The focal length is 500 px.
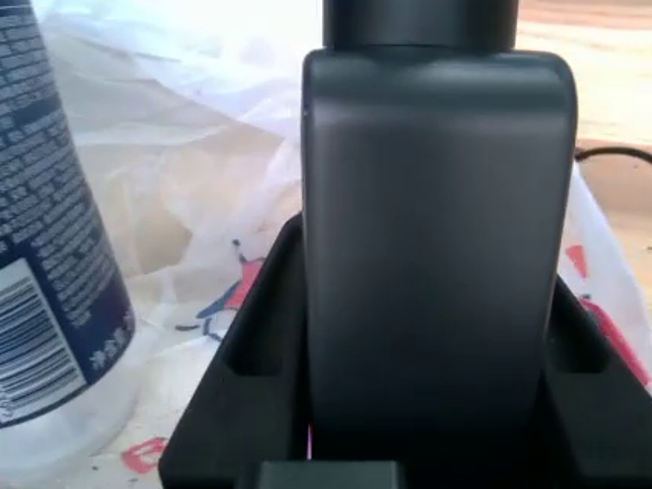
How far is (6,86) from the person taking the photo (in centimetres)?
12.1

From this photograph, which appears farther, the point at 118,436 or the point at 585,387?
the point at 118,436

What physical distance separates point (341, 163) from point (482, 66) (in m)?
0.021

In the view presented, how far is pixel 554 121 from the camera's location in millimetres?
59

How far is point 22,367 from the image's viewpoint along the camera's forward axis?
0.125 m

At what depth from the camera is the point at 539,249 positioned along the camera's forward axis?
6.5cm

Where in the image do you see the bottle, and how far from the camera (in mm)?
(434, 230), 65 mm

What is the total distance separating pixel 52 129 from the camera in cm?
13.5

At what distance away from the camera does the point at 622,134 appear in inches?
14.67

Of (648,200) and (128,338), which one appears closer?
(128,338)

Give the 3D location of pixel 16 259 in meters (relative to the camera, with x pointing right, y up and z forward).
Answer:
(-0.070, -0.003, 0.120)

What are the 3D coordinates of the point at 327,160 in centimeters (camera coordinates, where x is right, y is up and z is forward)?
(0.0, 1.1, 6.3)

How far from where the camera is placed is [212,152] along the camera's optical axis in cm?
22.4

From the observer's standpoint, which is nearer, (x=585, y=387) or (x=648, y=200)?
(x=585, y=387)

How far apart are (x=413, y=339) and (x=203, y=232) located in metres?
0.168

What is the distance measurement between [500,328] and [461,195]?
0.068 feet

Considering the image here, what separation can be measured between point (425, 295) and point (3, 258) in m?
0.098

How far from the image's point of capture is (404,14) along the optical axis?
0.065m
